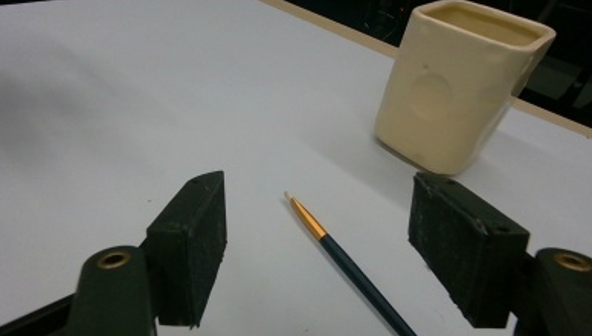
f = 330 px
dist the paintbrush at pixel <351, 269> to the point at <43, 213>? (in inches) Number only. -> 7.3
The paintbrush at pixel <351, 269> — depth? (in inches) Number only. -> 7.4
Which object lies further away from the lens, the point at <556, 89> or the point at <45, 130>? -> point at <556, 89>
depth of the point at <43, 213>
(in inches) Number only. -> 7.7
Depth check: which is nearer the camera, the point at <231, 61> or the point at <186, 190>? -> point at <186, 190>
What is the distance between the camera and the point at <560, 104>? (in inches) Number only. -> 35.5
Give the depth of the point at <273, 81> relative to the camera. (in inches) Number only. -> 14.1
